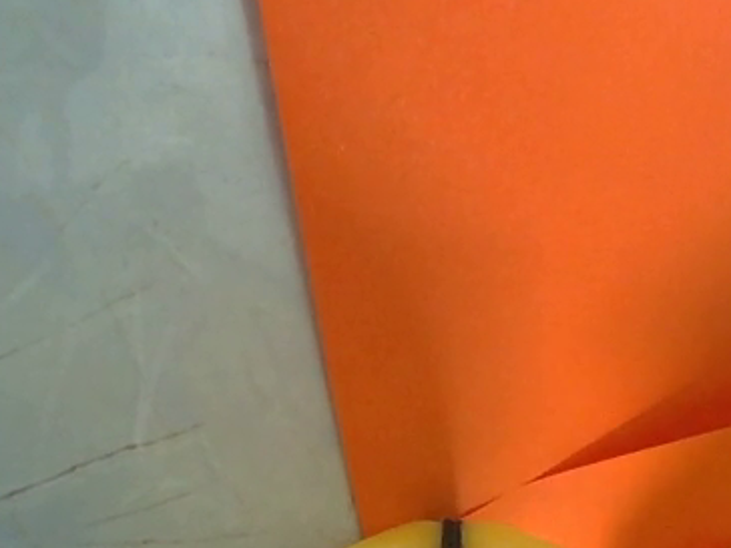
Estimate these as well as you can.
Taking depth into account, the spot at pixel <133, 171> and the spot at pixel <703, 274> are 2.8 inches apart.
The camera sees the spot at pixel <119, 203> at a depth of 2.5 inches.
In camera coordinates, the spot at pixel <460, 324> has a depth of 3.3 inches.
